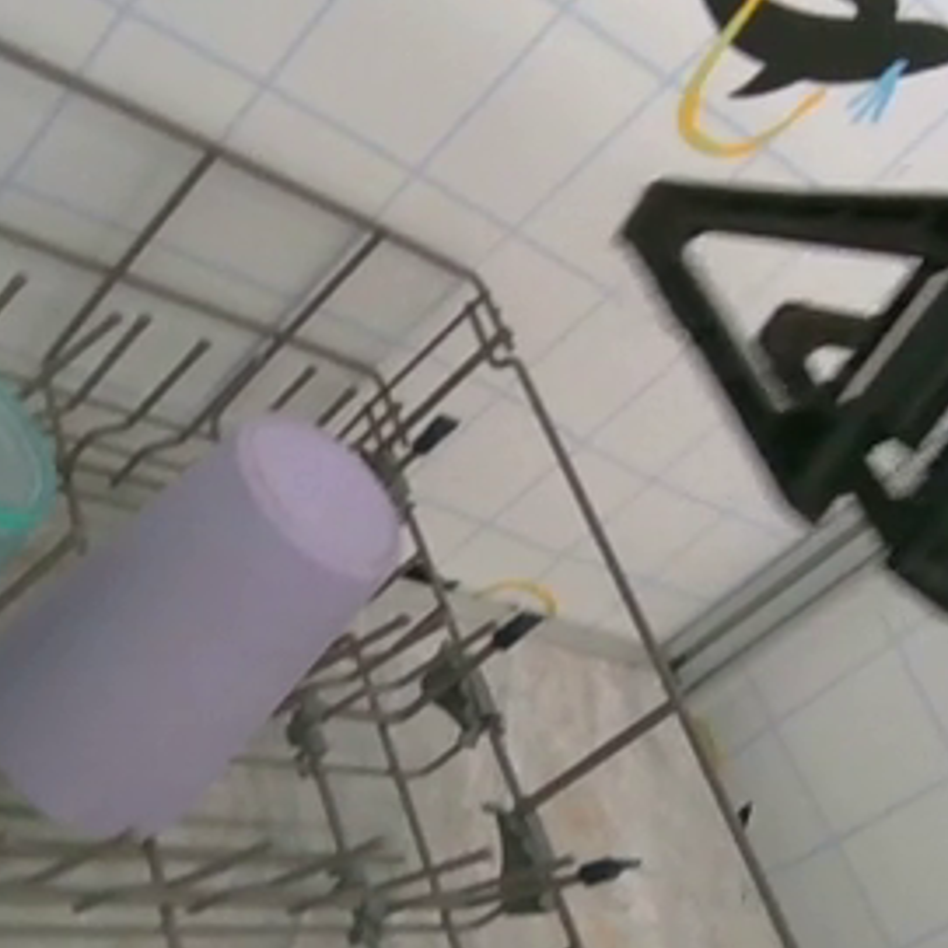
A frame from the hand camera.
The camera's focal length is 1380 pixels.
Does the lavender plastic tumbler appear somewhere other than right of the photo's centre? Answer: yes
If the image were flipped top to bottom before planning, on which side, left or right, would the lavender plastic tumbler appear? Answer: left
